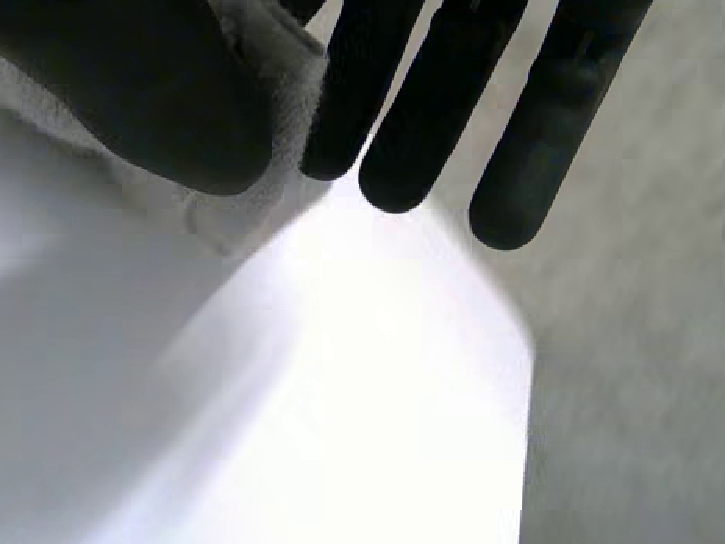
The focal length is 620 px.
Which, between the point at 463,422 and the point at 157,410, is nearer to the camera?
the point at 157,410

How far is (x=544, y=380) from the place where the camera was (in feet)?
2.274

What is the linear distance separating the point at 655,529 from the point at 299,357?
0.581 meters

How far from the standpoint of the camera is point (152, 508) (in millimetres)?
221

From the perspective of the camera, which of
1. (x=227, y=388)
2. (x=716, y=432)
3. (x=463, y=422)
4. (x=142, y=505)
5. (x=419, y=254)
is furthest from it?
(x=716, y=432)

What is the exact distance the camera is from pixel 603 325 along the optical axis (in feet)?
2.131

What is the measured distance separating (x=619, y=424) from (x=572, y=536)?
0.169 meters

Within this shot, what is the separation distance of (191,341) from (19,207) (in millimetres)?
92

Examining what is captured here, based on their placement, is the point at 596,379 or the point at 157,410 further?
the point at 596,379

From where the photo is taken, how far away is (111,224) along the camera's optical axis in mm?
272

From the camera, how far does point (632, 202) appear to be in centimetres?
59.4

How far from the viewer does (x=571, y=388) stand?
2.253 ft

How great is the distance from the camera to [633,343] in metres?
0.647

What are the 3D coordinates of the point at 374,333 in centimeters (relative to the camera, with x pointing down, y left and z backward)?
(4.0, -0.7, -40.6)

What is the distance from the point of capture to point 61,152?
0.883 ft

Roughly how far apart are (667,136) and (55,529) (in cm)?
56.2

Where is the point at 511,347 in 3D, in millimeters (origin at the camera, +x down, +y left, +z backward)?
(71, -141, -603)

